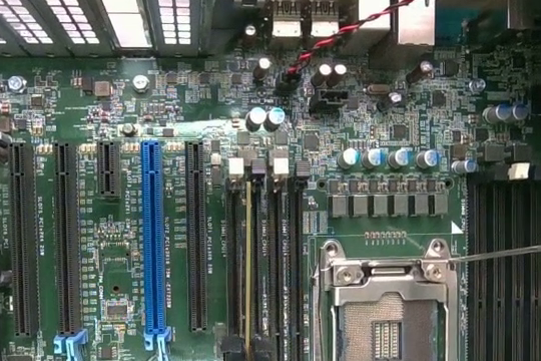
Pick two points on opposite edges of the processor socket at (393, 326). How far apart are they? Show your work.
True size ≈ 7.0 cm
Edges: (323, 327), (456, 326)
Size in pixels = √((456 - 323)² + (327 - 326)²) = 133 px
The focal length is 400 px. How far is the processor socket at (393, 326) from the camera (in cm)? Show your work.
Depth = focal length × true size / size in pixels = 400 × 7.0 / 133 = 21.1 cm
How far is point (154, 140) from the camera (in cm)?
18.0
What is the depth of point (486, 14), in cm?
18.8
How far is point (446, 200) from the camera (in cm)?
19.4
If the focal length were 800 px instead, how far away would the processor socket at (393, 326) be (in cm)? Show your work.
Depth = focal length × true size / size in pixels = 800 × 7.0 / 133 = 42.1 cm
